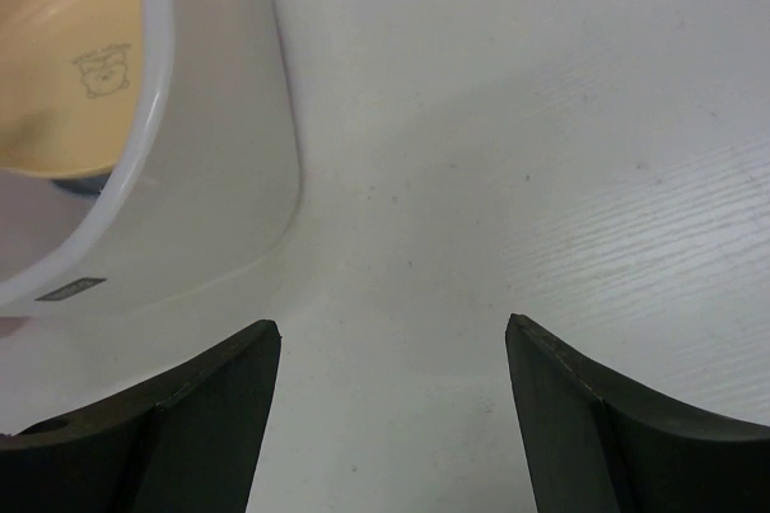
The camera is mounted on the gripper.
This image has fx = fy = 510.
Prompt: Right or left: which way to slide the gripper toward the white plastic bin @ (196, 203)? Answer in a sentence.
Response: The white plastic bin lies to the gripper's left.

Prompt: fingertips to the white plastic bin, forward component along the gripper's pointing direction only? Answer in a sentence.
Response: In the pointing direction, the distance still to close between the jaws and the white plastic bin is 0.113 m.

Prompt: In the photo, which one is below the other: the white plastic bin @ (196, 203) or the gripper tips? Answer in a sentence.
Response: In the photo, the gripper tips are below the white plastic bin @ (196, 203).

